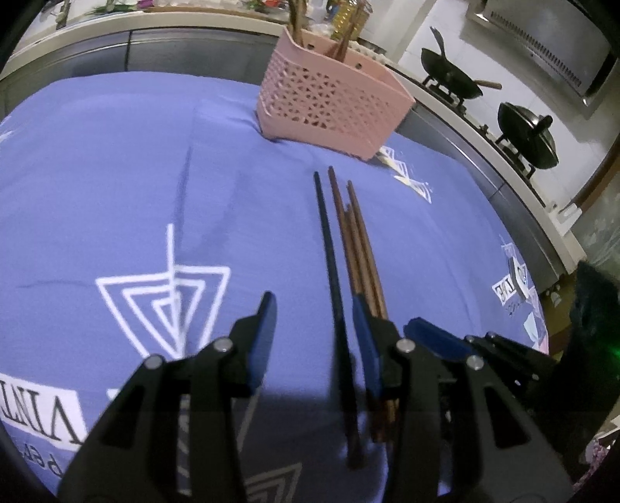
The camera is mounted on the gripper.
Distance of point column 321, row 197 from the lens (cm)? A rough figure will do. 21
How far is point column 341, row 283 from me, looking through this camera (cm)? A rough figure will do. 17
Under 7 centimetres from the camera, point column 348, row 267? Nope.
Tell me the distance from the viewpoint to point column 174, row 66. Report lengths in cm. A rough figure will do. 41
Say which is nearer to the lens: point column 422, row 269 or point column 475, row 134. point column 422, row 269
